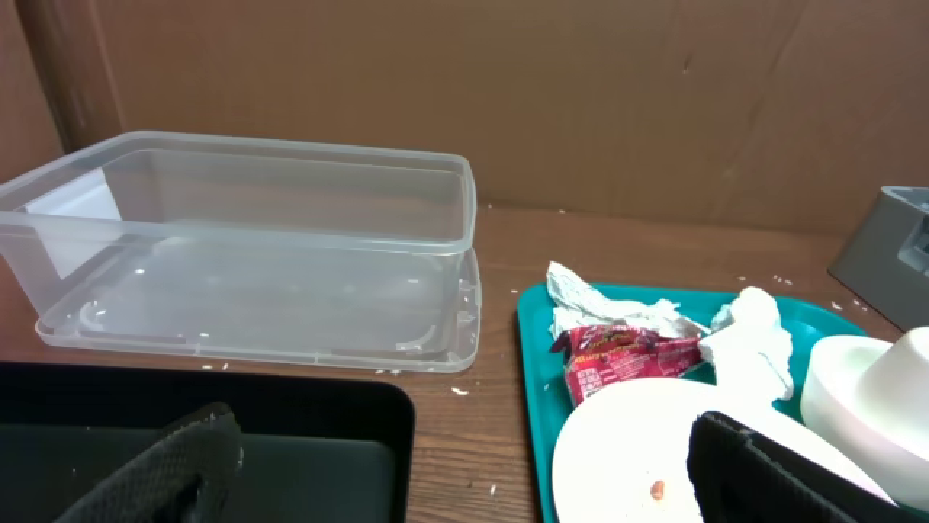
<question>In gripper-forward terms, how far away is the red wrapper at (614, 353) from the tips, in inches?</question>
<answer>7.9</answer>
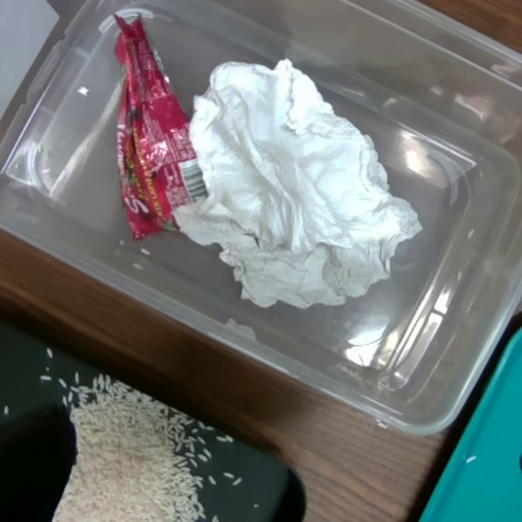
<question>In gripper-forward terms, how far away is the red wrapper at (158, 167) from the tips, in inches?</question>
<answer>8.7</answer>
